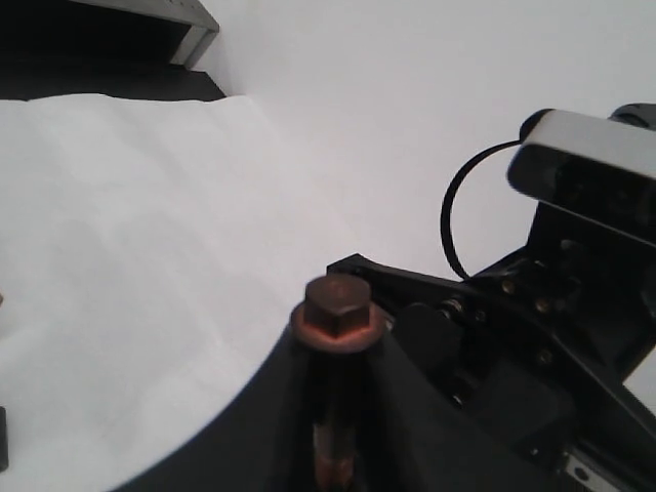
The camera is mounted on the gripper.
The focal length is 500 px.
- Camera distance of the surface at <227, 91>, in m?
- 0.779 meters
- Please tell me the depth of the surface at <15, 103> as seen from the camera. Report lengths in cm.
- 45.6 centimeters
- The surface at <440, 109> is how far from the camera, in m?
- 0.651 meters
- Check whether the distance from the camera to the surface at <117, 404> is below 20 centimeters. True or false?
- false
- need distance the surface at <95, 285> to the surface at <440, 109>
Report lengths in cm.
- 45.6 centimeters
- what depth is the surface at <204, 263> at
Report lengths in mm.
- 501 millimeters
